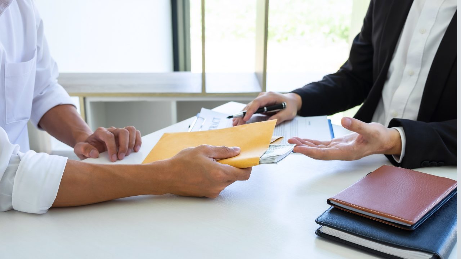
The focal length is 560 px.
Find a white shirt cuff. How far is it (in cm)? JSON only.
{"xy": [37, 181], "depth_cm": 82.7}
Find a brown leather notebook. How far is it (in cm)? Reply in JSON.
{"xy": [396, 196], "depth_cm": 78.8}
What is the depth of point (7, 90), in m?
1.105
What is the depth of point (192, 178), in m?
0.852
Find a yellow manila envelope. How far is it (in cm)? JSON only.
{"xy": [225, 136], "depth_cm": 97.7}
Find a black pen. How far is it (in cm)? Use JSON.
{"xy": [262, 110], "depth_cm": 120.2}
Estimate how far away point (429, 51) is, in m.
1.186
